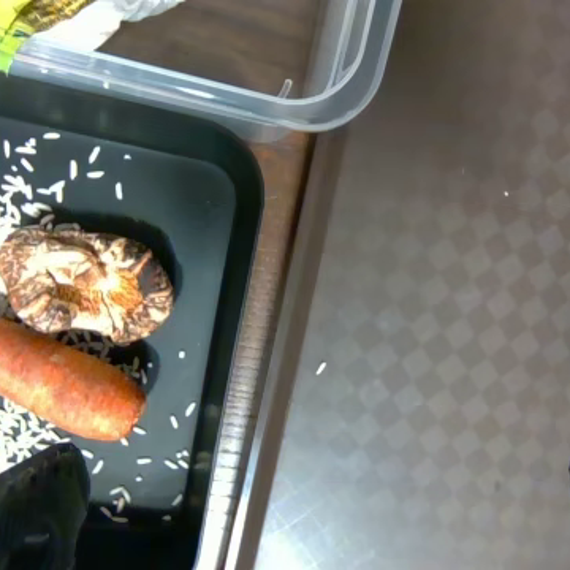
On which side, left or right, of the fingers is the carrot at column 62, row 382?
Left, judging by the image.

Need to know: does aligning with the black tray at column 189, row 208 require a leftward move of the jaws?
Yes.

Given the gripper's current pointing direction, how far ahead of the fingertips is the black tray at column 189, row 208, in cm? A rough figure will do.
Roughly 14 centimeters.

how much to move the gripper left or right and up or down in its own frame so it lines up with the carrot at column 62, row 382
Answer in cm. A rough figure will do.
The gripper should go 10 centimeters left and 4 centimeters down.

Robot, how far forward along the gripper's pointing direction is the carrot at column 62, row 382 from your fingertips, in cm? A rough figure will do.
Around 8 centimeters forward.

